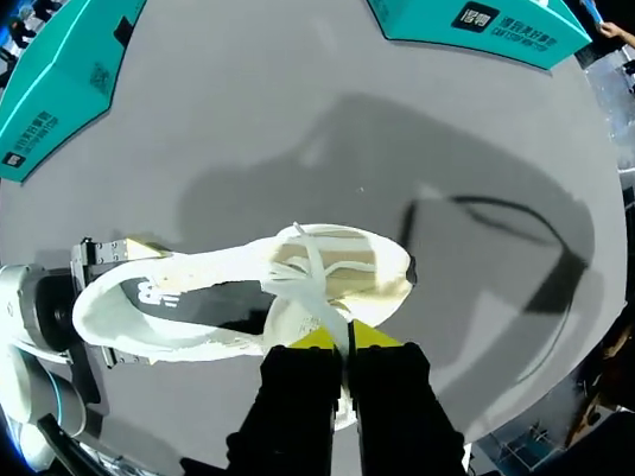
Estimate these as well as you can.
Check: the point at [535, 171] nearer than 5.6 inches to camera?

No.

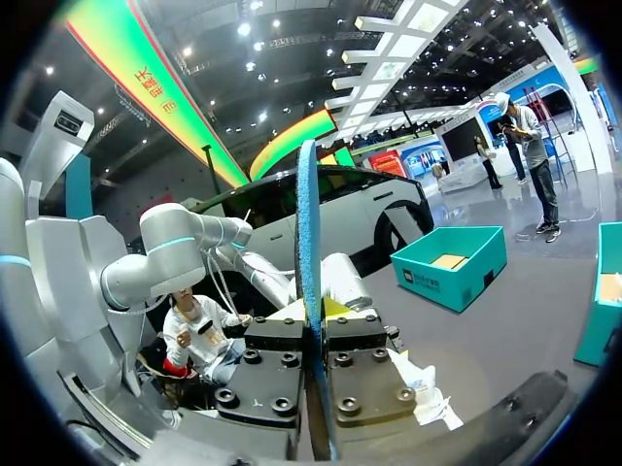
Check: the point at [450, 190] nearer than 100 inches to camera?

No.

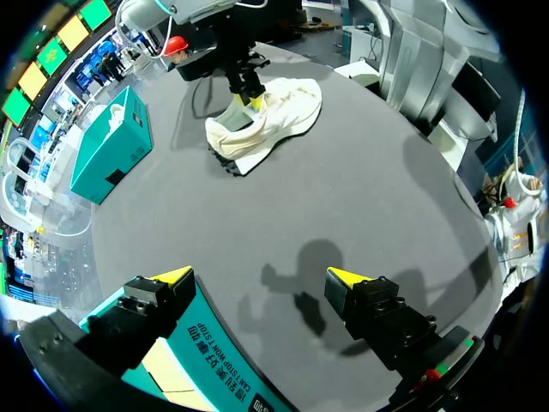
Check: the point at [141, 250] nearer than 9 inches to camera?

No.

